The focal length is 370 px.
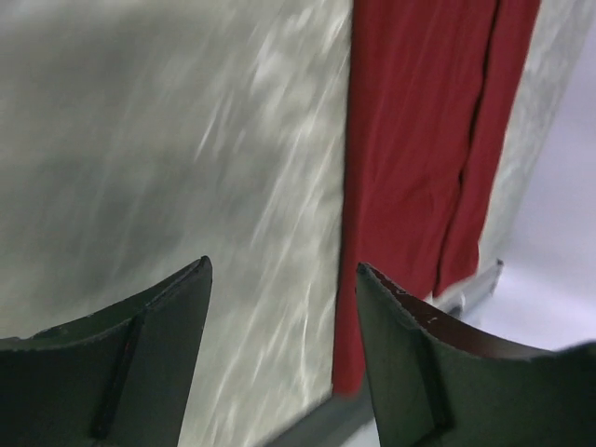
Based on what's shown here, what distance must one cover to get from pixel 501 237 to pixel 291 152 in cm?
55.0

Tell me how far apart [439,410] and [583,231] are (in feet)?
2.24

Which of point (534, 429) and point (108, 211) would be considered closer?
point (534, 429)

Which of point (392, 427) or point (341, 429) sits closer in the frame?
point (392, 427)

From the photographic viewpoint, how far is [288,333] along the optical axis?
0.27m

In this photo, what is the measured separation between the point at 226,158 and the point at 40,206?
76 millimetres

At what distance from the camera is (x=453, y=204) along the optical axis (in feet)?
1.27

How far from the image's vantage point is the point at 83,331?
75 millimetres

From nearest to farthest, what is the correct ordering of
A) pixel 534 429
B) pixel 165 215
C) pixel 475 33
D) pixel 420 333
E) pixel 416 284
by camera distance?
pixel 534 429 → pixel 420 333 → pixel 165 215 → pixel 475 33 → pixel 416 284

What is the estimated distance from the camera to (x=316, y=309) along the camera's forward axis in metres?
0.28

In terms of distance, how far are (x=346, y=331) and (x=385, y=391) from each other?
22.8 cm

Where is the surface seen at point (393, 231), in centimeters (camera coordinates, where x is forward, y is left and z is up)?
(30.4, -8.1, -0.5)

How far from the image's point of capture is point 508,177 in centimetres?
50.9

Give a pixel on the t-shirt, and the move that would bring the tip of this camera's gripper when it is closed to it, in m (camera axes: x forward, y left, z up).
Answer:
(410, 140), offset (0.120, -0.090, 0.081)

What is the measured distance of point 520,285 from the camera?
680mm

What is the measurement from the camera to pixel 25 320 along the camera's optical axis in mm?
136

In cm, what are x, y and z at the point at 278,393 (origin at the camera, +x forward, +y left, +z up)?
(29.0, 1.4, -13.4)

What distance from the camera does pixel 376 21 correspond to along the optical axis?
0.20 metres
